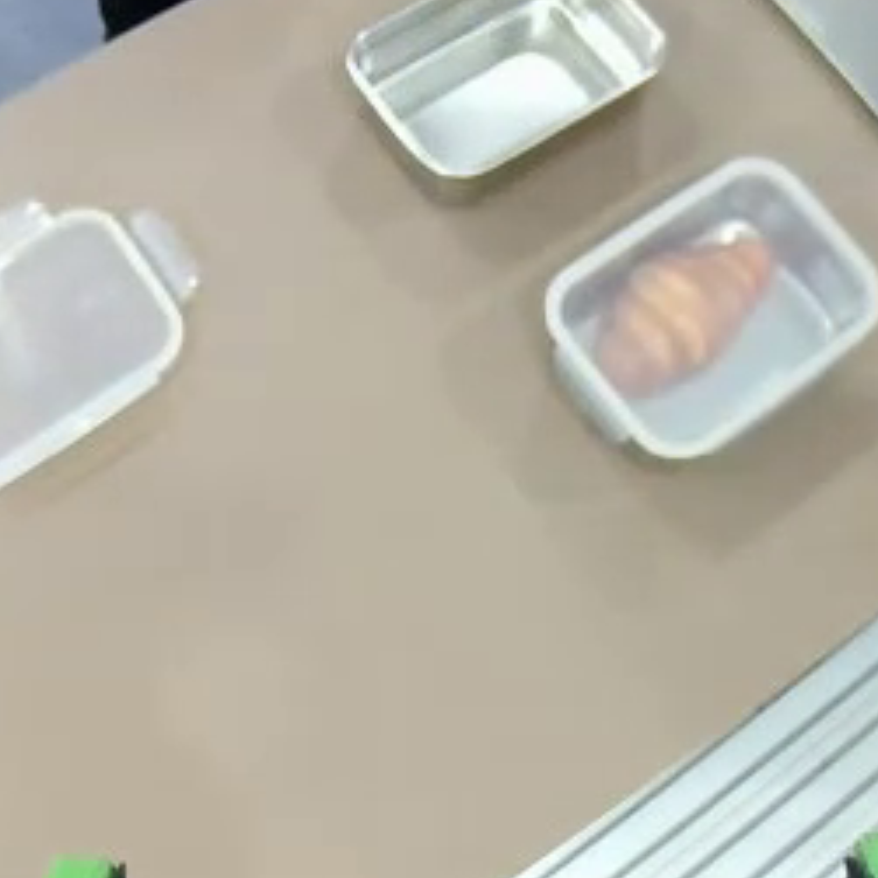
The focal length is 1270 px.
- Is the right half of the image free of the croissant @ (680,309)?
- no
- To tow the croissant further from the centre of the photo, which side of it should the rope be tied to, left or right?
- right
